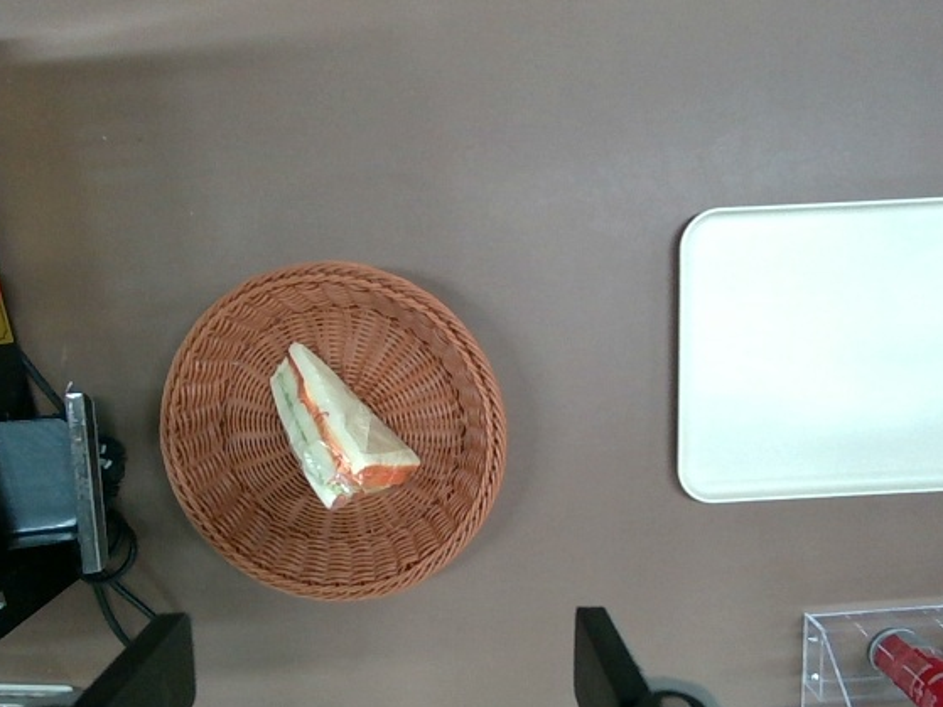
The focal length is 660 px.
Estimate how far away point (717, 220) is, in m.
0.567
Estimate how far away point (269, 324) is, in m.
0.569
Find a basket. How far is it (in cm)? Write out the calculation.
Location: (231, 495)
Endpoints: (167, 473), (499, 390)
Span in pixels = √((499 − 167)² + (473 − 390)²) = 342 px
Actual span ≈ 29.1 cm
Depth = focal length × actual span / span in pixels = 660 × 29.1 / 342 = 56.2 cm
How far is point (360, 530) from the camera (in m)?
0.611
